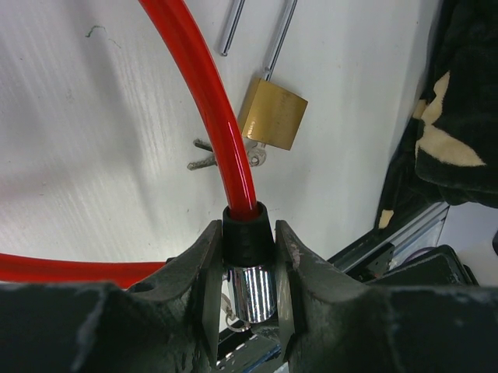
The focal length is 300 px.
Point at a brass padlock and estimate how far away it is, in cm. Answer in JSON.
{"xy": [272, 112], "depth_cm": 23.4}
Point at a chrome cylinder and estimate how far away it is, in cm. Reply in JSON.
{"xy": [251, 285], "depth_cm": 13.5}
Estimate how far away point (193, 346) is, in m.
0.066
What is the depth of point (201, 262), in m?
0.092
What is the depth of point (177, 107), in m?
0.204
